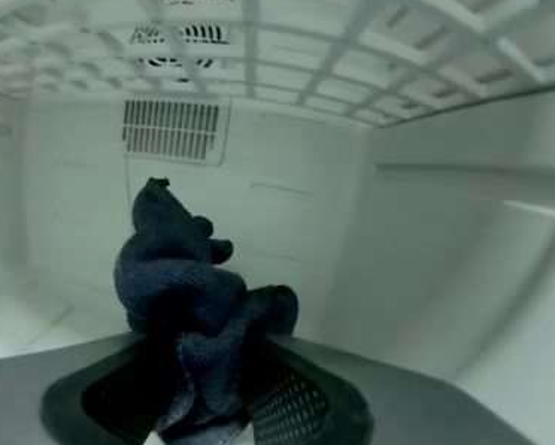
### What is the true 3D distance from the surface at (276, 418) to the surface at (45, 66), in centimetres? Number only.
22.8

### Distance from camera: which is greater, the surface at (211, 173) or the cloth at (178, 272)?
surface at (211, 173)

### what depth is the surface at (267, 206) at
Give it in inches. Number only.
7.7

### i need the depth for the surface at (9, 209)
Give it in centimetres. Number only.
13.1

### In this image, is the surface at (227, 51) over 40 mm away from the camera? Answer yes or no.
yes

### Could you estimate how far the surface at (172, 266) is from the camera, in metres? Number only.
0.077

